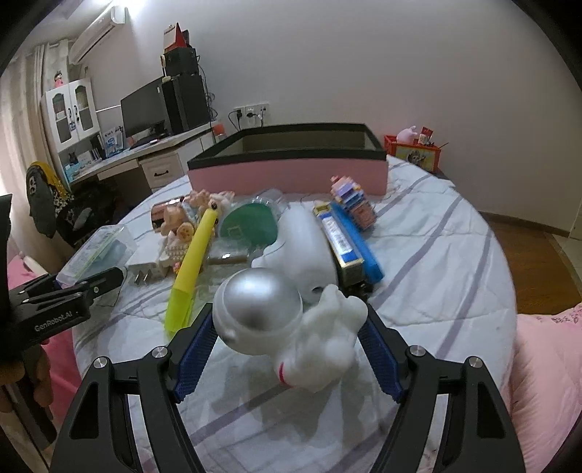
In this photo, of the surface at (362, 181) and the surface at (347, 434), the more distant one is the surface at (362, 181).
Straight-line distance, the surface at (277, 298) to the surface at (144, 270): 6.3 inches.
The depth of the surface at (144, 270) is 7.2 inches.
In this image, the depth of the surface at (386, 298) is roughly 5.6 inches.
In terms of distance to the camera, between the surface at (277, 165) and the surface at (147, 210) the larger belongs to the surface at (147, 210).
